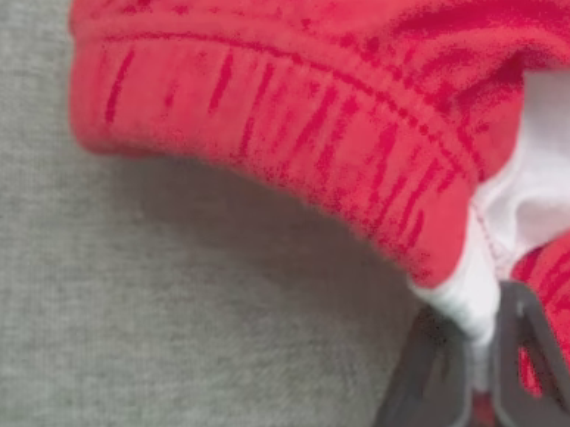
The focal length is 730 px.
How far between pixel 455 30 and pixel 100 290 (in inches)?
2.60

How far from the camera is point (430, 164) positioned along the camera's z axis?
0.090 meters

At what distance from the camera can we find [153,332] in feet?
0.385

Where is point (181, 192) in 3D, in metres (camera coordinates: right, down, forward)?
(-0.016, -0.004, 0.133)

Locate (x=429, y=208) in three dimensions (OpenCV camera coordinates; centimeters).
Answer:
(1.7, -0.1, 8.8)

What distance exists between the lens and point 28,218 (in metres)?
0.127

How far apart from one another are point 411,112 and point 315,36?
1.5cm

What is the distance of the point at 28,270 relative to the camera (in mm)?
122

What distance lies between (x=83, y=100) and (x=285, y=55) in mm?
30

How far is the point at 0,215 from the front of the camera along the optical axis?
0.127 m

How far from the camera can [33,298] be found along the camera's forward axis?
11.9 cm

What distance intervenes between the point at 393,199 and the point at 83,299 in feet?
0.179

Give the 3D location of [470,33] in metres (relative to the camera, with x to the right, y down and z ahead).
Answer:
(0.024, -0.024, 0.095)

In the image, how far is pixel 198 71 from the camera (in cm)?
9.8

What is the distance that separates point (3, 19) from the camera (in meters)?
0.154

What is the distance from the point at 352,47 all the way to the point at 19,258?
0.203 ft

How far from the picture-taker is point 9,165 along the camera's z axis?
133mm
